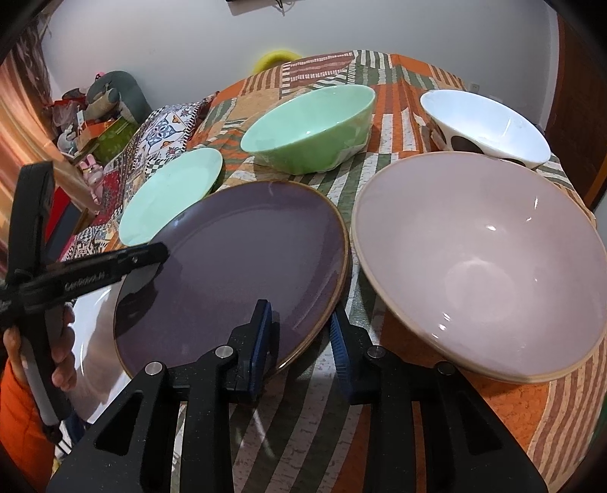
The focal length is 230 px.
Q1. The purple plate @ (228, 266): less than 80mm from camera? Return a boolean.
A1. false

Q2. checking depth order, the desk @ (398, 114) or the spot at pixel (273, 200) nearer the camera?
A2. the spot at pixel (273, 200)

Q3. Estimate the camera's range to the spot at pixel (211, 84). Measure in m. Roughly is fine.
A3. 1.08m

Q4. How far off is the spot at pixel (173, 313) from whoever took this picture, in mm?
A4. 153mm

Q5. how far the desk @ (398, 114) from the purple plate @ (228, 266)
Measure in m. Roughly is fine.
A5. 0.26m

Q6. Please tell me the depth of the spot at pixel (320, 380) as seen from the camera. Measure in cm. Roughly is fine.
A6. 11cm

